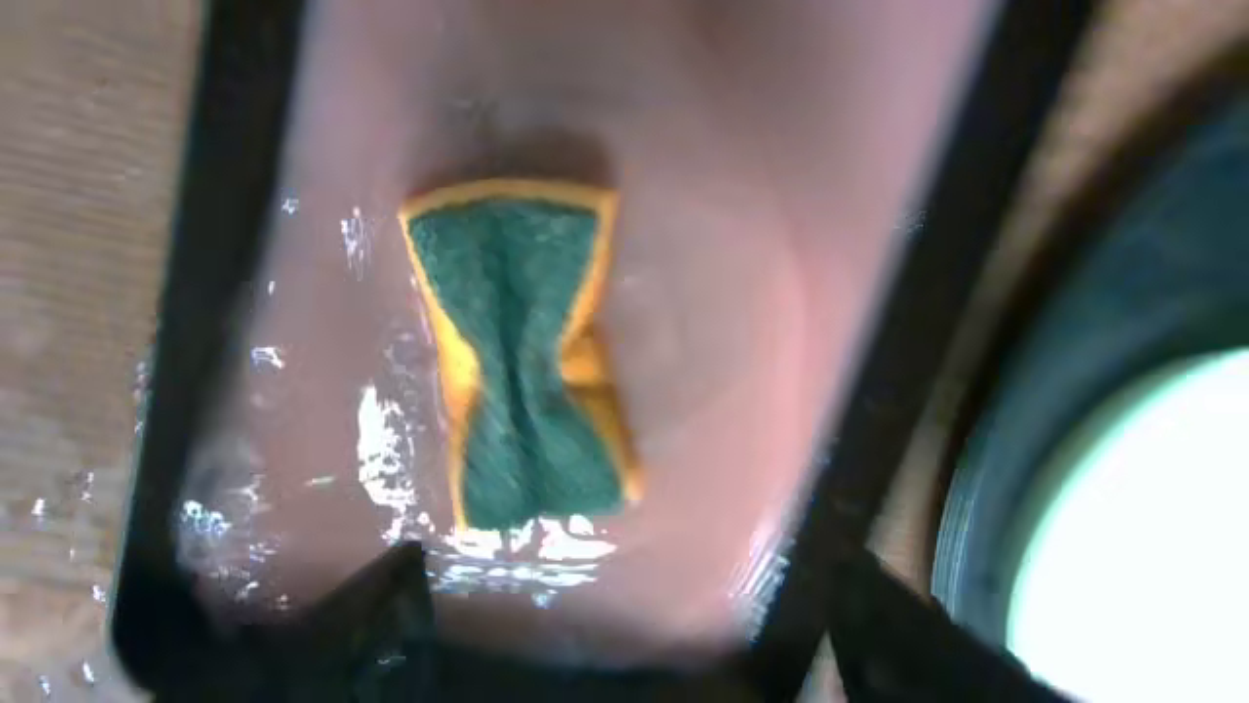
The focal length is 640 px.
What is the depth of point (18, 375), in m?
0.167
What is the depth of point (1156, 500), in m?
0.236
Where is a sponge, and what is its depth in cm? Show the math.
Position in the image: (520, 352)
Opposite edges: (502, 178), (556, 516)
Apparent span = √((556 − 502)² + (516 − 178)²) = 342 px
Real span ≈ 9.0 cm
Distance from the camera = focal length × real span ÷ apparent span = 640 × 9.0 ÷ 342 = 16.8 cm
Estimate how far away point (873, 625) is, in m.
0.078
